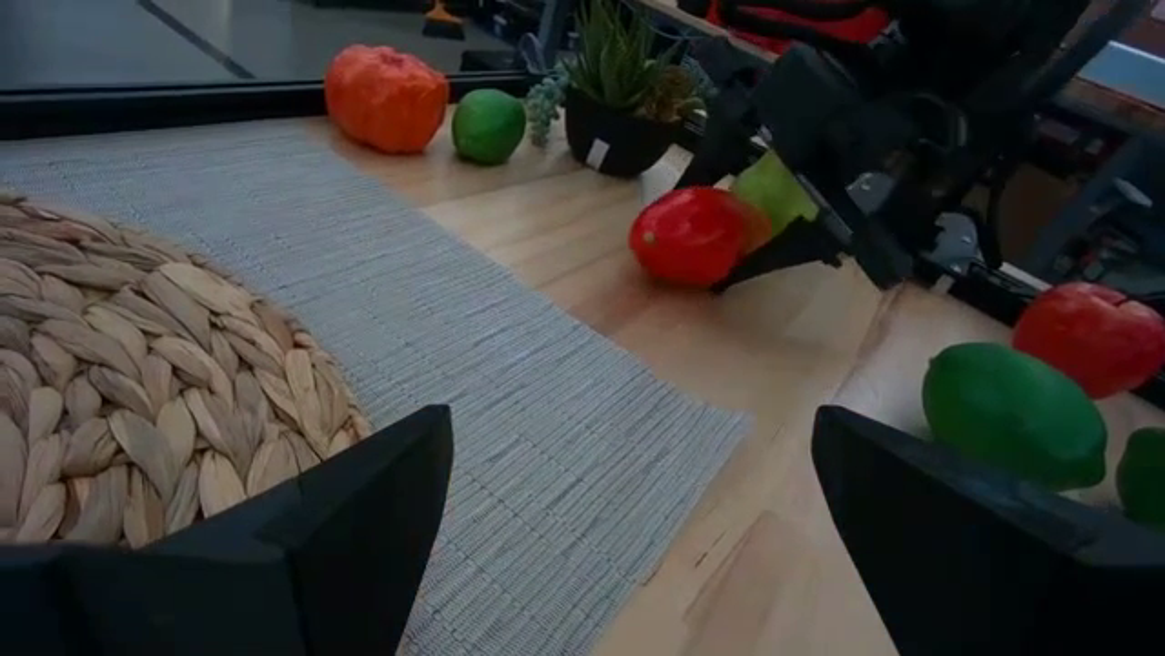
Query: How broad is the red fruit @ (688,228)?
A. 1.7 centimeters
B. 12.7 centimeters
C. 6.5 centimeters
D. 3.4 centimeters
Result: C
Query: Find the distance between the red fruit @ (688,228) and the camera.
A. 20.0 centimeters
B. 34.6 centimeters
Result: B
